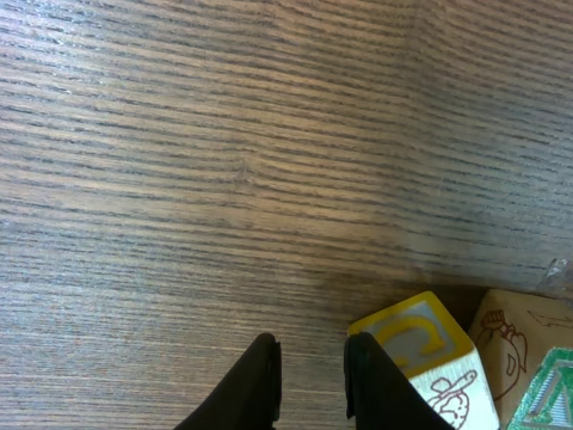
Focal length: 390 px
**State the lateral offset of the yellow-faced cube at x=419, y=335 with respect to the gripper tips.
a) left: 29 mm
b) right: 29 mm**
b

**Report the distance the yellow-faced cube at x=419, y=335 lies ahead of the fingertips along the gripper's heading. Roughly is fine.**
12 mm.

